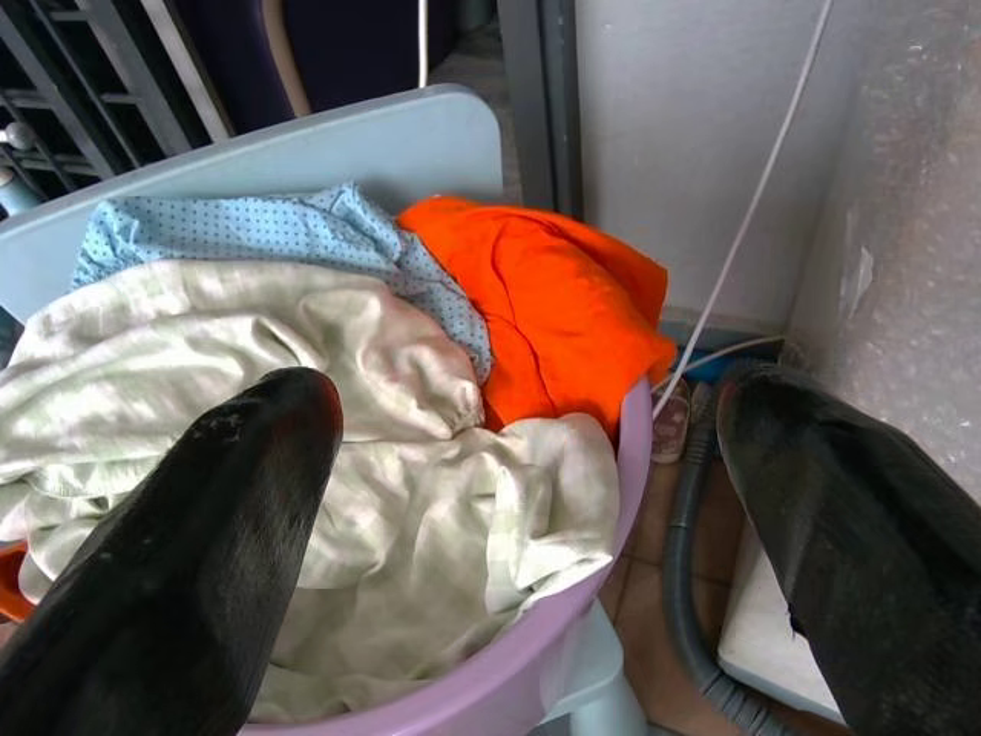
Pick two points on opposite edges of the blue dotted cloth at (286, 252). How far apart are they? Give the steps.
Physical span ≈ 23.2 cm
Opposite edges: (95, 208), (465, 294)
Span in pixels = √((465 − 95)² + (294 − 208)²) = 380 px
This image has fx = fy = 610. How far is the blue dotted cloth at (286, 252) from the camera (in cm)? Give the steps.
Distance from the camera = focal length × physical span ÷ span in pixels = 610 × 23.2 ÷ 380 = 37.2 cm
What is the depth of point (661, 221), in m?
0.914
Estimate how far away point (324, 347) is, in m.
0.341
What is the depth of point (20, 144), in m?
1.031
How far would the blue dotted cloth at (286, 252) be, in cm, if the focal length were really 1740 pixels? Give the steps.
Distance from the camera = focal length × physical span ÷ span in pixels = 1740 × 23.2 ÷ 380 = 106.2 cm
